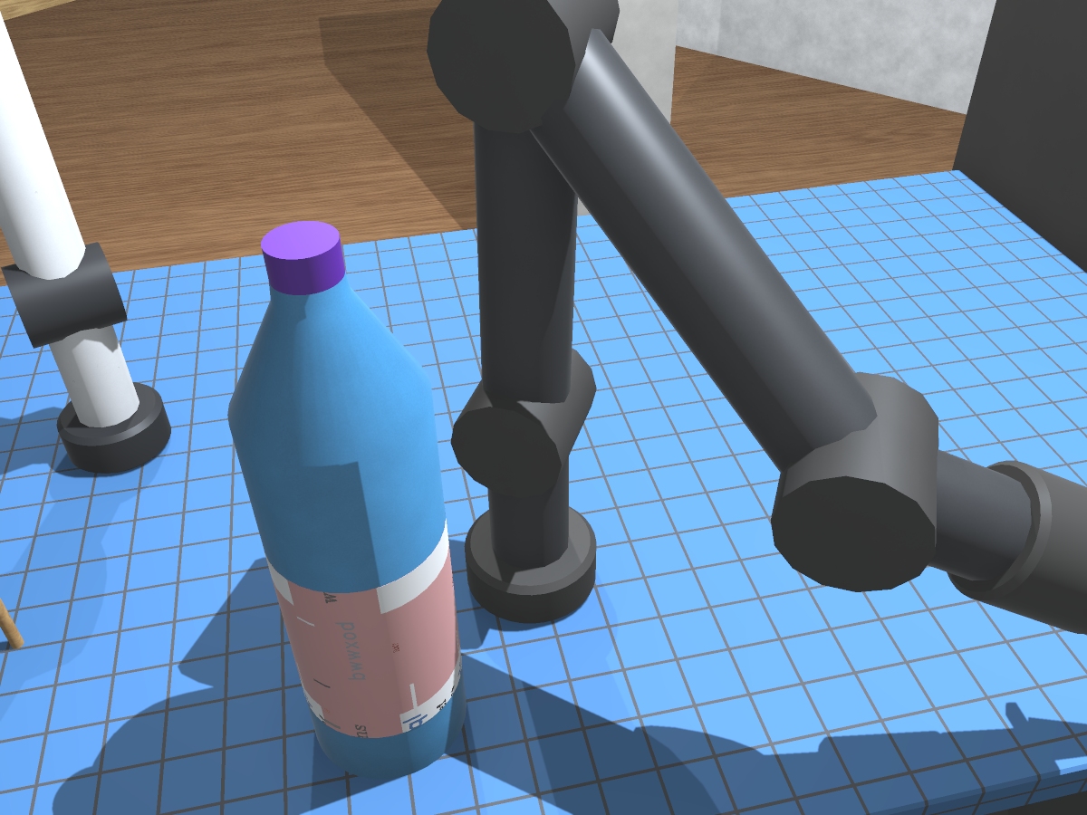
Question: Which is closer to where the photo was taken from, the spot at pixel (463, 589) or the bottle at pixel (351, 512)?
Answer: The bottle at pixel (351, 512).

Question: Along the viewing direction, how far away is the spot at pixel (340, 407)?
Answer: About 39.7 centimeters.

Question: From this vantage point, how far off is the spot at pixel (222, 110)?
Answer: About 313.1 centimeters.

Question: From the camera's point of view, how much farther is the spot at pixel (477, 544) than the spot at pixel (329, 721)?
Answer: About 11.1 centimeters.

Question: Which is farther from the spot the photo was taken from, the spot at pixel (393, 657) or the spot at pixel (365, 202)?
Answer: The spot at pixel (365, 202).

